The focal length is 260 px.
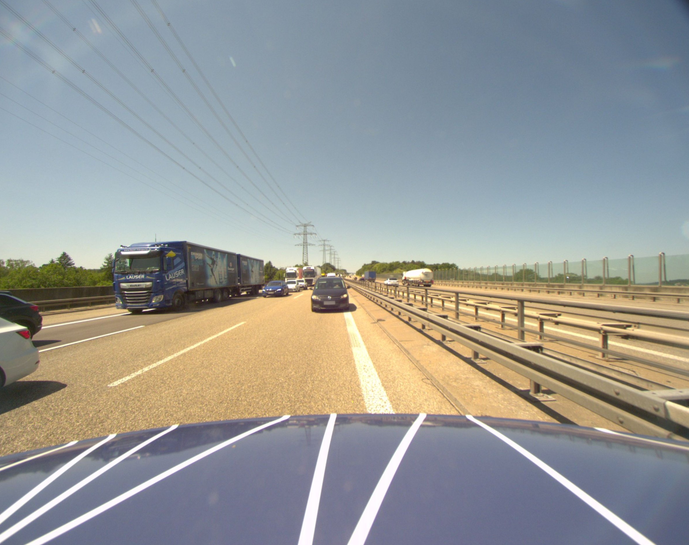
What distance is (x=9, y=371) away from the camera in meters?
3.39

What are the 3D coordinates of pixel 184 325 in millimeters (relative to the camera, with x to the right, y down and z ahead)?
(-6244, 2071, 9885)

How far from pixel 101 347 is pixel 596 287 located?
3469cm

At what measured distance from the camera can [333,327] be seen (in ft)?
29.1

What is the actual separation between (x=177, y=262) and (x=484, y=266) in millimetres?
43852

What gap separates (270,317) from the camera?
457 inches

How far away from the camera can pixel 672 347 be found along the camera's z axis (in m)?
3.94

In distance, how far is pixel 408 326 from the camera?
8.29 meters

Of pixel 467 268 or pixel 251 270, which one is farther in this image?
pixel 467 268

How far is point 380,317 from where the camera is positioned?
1030 centimetres

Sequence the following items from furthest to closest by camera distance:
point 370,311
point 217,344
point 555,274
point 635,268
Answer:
1. point 555,274
2. point 635,268
3. point 370,311
4. point 217,344

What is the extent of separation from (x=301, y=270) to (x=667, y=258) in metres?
51.1

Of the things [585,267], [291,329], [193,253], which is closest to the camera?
[291,329]

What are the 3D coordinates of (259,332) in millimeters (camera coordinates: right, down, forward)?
(-2787, 1939, 8327)

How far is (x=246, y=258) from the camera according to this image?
24777mm

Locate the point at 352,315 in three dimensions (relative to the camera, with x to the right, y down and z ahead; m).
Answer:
(0.27, 1.90, 11.64)

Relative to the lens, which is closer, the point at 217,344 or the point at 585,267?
the point at 217,344

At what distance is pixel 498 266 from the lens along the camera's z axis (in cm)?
4039

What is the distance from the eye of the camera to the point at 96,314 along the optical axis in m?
14.1

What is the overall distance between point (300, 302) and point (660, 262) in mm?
26517

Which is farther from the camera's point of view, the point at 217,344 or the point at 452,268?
the point at 452,268

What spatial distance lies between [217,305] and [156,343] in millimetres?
10711

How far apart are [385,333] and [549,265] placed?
31.6 m
